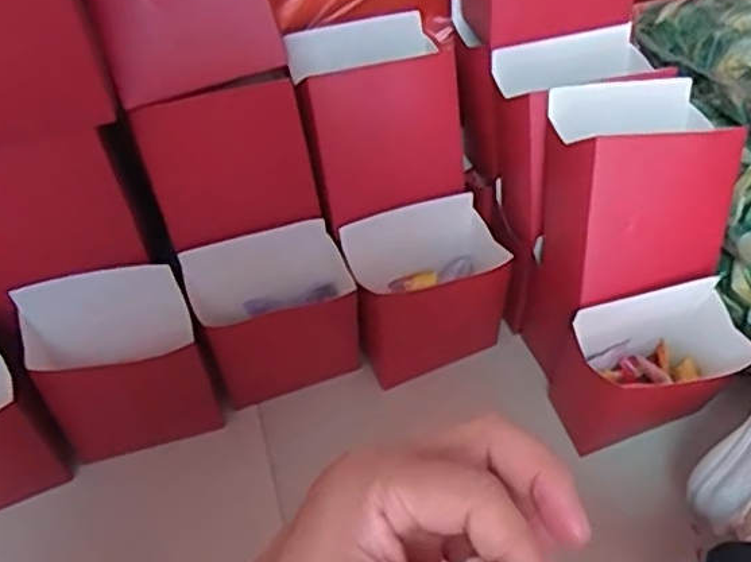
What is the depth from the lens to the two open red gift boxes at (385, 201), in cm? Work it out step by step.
Edge pixels: (358, 21), (452, 363)
Physical size across the line of sight ≈ 37.5 cm
Size in pixels = √((452 - 358)² + (363 - 21)²) = 355 px
Focal length ≈ 790 px
Depth = focal length · physical size / size in pixels = 790 · 37.5 / 355 = 83.5 cm
